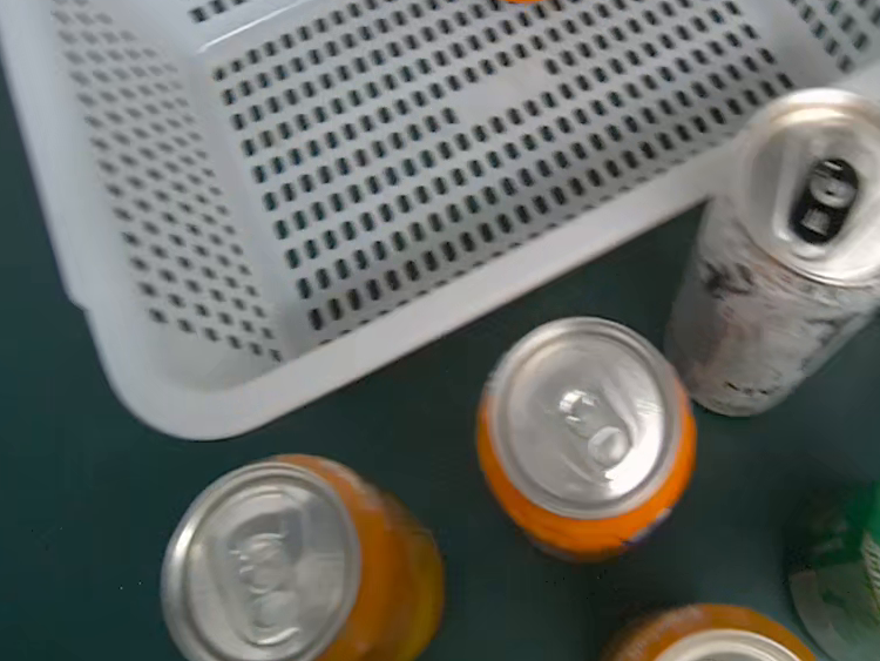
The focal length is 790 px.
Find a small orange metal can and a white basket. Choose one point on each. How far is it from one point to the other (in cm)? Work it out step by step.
Small orange metal can: at (586, 434), depth ~ 22.0 cm
White basket: at (327, 146), depth ~ 38.5 cm
Offset in the image plane ~ 15.7 cm
Depth offset = 38.5 - 22.0 = 16.5 cm
Distance = sqrt(offset in the image plane**2 + depth offset**2) = sqrt(15.7**2 + 16.5**2) = 22.8 cm
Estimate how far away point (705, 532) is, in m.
0.318
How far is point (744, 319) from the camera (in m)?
0.236
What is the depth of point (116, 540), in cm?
33.3
